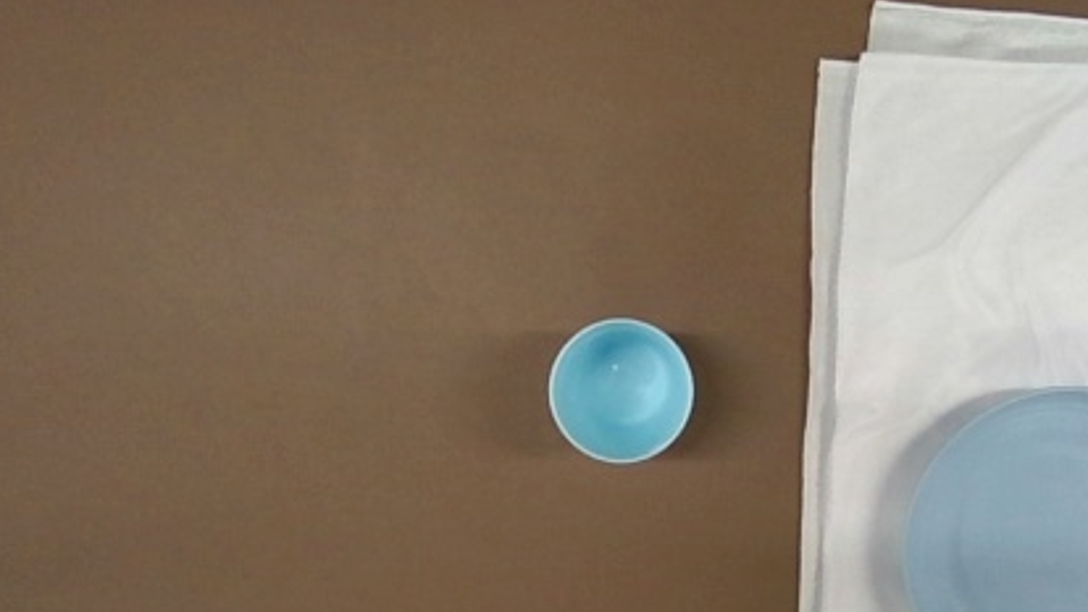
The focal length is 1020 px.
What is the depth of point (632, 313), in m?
0.62
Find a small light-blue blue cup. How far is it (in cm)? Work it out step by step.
Location: (621, 379)
Edges: (621, 319), (621, 463)
Apparent size = 463 − 319 = 144 px
Actual size ≈ 8.4 cm
Depth = focal length × actual size ÷ apparent size = 1020 × 8.4 ÷ 144 = 59.5 cm
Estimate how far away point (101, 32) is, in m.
0.60
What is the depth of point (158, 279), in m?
0.61
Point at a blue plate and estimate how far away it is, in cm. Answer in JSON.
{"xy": [1065, 542], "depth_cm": 62.7}
